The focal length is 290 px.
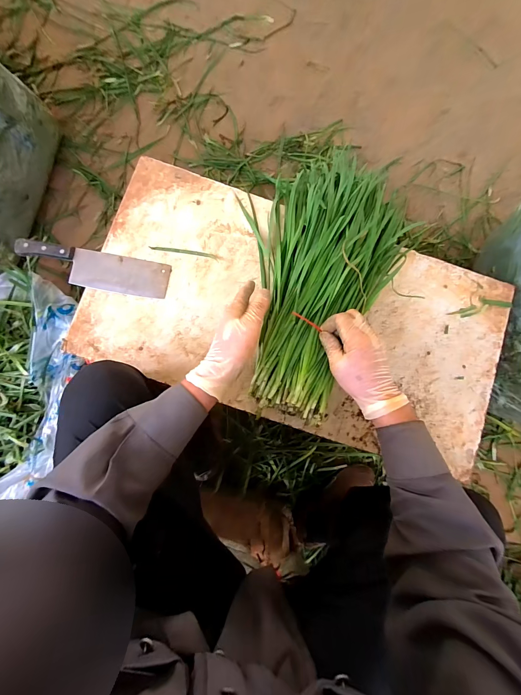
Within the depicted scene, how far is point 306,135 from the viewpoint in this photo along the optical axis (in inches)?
35.93

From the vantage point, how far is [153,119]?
0.896 meters

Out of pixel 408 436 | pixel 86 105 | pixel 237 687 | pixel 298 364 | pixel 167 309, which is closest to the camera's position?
pixel 237 687

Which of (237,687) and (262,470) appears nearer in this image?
(237,687)

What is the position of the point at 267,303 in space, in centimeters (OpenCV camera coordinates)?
(0.9, -6.1, 40.5)

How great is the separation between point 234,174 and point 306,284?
60.6 cm

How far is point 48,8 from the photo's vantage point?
92.4 centimetres

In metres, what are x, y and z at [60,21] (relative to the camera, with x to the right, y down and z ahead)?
(-0.625, -1.017, 0.910)

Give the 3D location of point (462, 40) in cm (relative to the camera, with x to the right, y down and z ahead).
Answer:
(68.6, -104.2, 99.0)

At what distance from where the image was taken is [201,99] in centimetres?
90.8

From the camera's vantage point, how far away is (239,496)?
28.27 inches

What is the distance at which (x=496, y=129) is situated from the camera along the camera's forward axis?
985mm

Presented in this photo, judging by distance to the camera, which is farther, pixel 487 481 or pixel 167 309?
pixel 487 481

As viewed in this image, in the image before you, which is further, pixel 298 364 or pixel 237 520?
pixel 237 520

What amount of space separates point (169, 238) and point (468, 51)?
1.264 metres

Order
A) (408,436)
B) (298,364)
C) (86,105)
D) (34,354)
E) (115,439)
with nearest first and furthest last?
1. (115,439)
2. (408,436)
3. (298,364)
4. (34,354)
5. (86,105)

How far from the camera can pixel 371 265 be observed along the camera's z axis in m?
0.498

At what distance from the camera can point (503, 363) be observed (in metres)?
0.634

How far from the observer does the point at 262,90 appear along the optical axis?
933 millimetres

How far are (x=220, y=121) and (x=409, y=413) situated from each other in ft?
3.268

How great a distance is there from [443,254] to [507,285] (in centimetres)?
38.1

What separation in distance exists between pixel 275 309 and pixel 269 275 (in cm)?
8.2

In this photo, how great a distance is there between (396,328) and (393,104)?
86.8 centimetres
